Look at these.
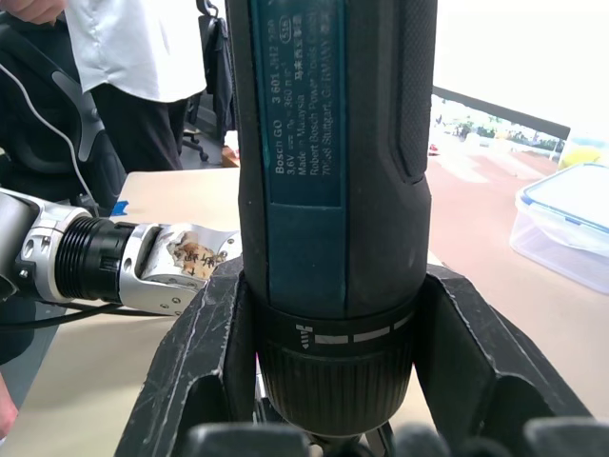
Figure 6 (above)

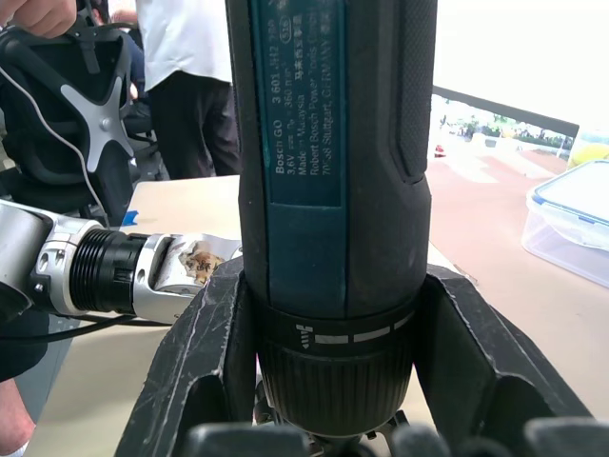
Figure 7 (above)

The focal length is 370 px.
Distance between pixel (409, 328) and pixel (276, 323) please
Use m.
0.028 m.

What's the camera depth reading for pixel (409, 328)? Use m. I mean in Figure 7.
0.079 m.

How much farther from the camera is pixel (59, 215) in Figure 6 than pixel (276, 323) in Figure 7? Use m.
0.165 m.

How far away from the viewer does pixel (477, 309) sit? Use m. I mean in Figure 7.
0.068 m.

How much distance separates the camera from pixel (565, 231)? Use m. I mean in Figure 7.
0.411 m.

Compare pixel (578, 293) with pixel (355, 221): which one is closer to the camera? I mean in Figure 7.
Pixel (355, 221).

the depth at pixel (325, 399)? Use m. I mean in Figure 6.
0.078 m.

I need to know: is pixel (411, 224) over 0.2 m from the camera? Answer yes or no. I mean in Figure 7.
No.

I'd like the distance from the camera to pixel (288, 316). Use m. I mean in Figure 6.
0.071 m.

